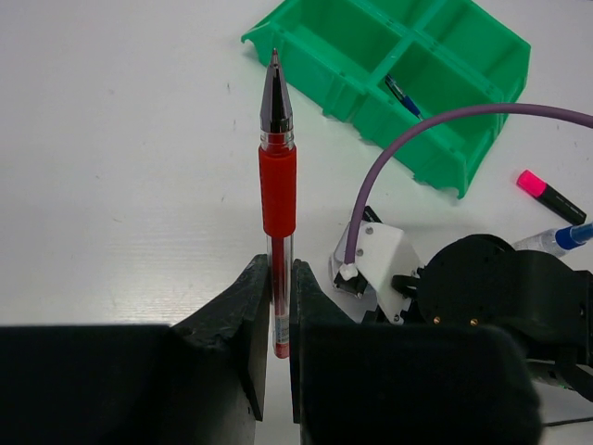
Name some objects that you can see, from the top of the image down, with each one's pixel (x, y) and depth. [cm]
1. green plastic tray: [446, 55], 45.2 cm
2. blue pen: [397, 92], 47.0 cm
3. pink highlighter: [527, 181], 50.0 cm

